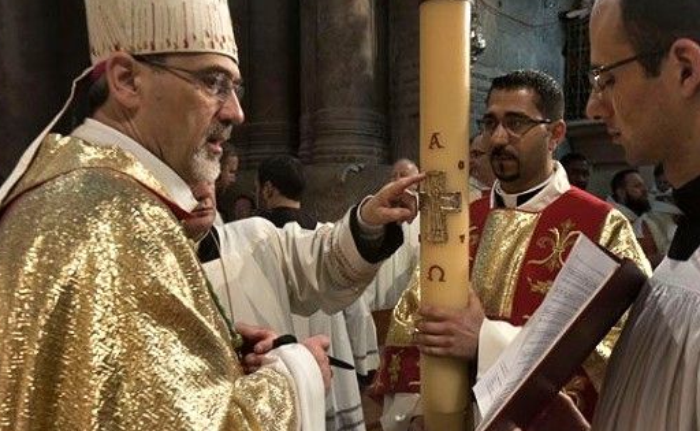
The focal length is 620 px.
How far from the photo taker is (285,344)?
166 cm

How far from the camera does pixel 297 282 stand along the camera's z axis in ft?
8.80

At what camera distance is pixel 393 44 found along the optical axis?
6.16 m

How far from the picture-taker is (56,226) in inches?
45.9

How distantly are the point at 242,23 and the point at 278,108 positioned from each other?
1158mm

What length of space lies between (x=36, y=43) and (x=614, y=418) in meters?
7.49

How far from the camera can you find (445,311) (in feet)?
4.69

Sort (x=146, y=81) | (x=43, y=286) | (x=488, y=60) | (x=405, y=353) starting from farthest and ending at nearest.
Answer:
1. (x=488, y=60)
2. (x=405, y=353)
3. (x=146, y=81)
4. (x=43, y=286)

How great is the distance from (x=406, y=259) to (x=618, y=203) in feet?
9.89

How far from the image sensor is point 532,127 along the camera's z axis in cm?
225

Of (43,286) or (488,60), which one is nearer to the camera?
(43,286)

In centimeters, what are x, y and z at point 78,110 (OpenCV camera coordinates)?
(-73, -29, 175)

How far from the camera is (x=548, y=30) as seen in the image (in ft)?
27.2

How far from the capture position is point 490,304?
2218 millimetres

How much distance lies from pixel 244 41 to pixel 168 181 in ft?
20.1

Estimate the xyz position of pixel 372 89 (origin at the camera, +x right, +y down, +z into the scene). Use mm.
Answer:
(223, -1211, 5922)

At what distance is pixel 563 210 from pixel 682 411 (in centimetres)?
138

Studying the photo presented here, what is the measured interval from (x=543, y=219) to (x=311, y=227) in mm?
1821

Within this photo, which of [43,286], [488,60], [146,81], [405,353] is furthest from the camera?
[488,60]

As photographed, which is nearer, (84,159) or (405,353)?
(84,159)

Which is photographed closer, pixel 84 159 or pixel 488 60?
pixel 84 159

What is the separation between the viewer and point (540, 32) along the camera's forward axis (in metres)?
8.07

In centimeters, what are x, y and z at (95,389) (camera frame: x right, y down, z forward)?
(-42, 29, 110)
